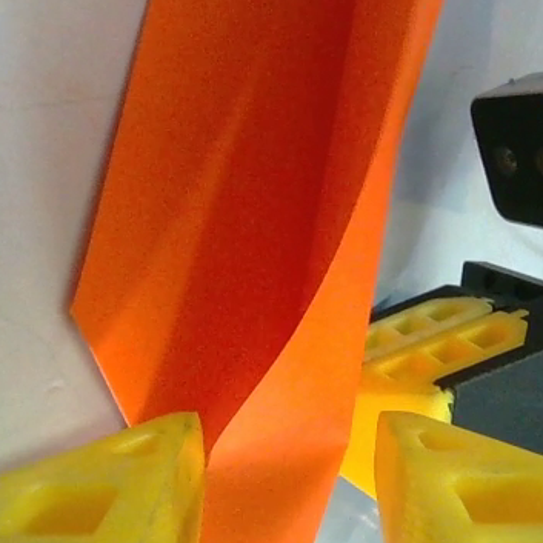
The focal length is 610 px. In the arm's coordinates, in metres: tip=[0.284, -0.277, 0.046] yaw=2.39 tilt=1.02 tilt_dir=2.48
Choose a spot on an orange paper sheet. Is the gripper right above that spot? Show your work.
Orange paper sheet: at (222, 302)
Going straight down, the gripper lands at: (155, 385)
Error right in the picture ~ 0.019 m
Error up in the picture ~ 0.009 m
Picture right, in the arm's axes = (cos(yaw), sin(yaw)) = (cos(2.39), sin(2.39)) = (-0.731, 0.683)
Picture up, in the arm's axes = (-sin(yaw), cos(yaw)) = (-0.683, -0.731)
Move = error right * picture right + error up * picture up = 0.019 * (-0.731, 0.683) + 0.009 * (-0.683, -0.731) = (-0.020, 0.006) m
New position = tip + move = (0.284, -0.277) + (-0.020, 0.006) = (0.264, -0.271) m
Length of the move = sqrt((-0.020)**2 + 0.006**2) = 0.021 m
Lined up (within 0.02 m)? 0.021 >= 0.02, so no
